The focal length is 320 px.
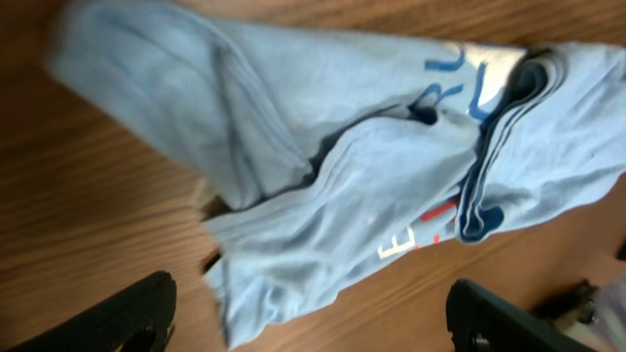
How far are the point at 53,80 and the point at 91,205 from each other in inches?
2.53

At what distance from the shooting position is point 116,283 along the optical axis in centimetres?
19.2

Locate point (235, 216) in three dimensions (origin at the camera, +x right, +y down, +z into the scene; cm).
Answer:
(-4.5, 2.2, 18.0)

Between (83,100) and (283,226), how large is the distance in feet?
0.38

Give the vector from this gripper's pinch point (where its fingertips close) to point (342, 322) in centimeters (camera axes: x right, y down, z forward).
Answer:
(2.9, 10.8, 21.4)

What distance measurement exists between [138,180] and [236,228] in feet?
0.19

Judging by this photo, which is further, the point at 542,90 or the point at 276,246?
the point at 542,90

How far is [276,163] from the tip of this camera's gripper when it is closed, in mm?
92

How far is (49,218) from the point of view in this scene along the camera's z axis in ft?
0.53

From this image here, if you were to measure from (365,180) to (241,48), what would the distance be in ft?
0.36

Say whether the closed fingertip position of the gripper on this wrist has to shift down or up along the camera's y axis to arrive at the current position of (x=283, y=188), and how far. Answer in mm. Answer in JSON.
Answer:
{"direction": "up", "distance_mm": 27}

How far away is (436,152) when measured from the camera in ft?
0.74

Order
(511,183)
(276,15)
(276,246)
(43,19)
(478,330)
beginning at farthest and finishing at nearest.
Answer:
(511,183) > (276,246) > (276,15) > (43,19) > (478,330)

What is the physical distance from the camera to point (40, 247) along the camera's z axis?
0.542ft

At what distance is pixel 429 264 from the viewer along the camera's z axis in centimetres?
32.5

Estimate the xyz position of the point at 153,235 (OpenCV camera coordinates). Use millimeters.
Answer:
(-95, 35, 187)

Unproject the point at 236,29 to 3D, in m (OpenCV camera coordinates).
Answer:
(-0.038, -0.072, 0.155)

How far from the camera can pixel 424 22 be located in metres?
0.20

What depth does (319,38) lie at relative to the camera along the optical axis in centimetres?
16.7

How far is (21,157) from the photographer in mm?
144

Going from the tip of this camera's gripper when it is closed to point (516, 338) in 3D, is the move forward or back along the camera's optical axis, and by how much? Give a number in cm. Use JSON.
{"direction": "back", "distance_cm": 3.0}

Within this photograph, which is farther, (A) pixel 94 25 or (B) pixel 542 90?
(B) pixel 542 90

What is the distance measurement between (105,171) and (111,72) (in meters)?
0.05

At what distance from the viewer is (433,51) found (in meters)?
0.18

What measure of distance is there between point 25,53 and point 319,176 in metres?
0.14

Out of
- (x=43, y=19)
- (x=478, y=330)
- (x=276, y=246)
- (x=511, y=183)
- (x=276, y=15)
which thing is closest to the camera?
(x=478, y=330)
